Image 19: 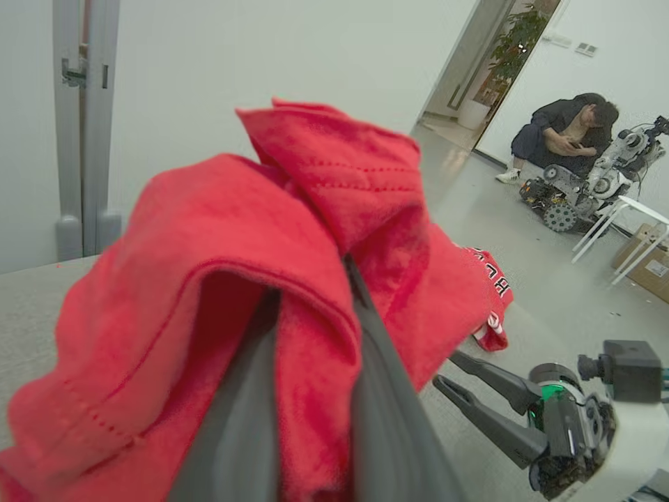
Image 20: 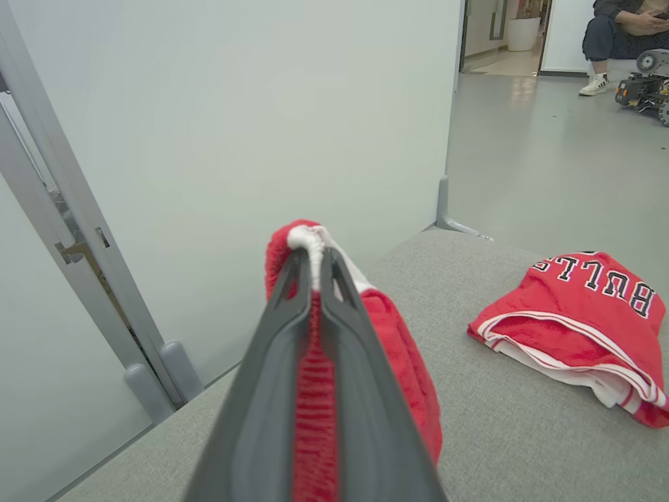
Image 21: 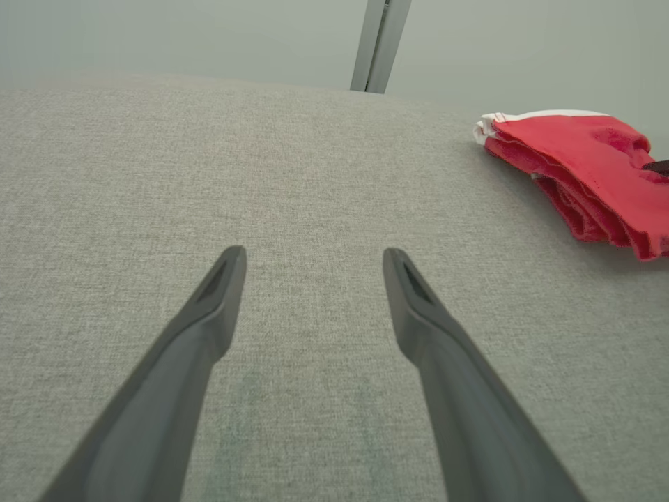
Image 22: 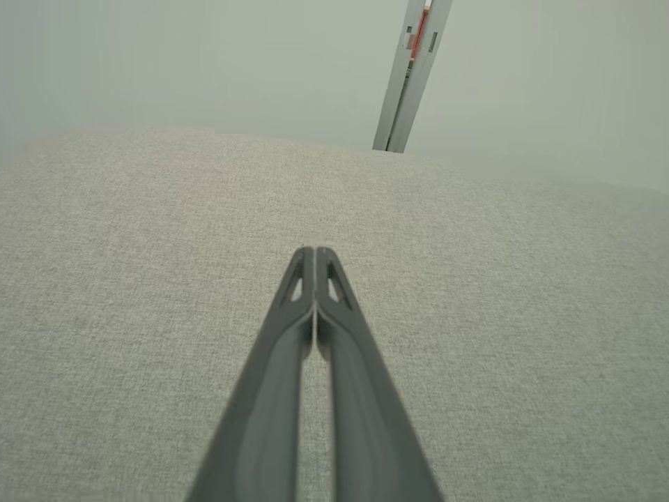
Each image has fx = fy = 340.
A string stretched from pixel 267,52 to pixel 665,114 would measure 2.9 feet.
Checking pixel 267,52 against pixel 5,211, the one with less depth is pixel 5,211.
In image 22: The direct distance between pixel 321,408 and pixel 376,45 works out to 2.2 feet.
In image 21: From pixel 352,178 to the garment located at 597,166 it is 0.5 feet.
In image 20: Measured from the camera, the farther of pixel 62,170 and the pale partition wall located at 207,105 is the pale partition wall located at 207,105.
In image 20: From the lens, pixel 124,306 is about 1.8 feet away.
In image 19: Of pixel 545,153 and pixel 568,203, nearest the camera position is pixel 568,203.
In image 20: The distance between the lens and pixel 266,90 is 1.9 feet.
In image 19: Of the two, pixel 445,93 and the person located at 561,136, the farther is pixel 445,93.
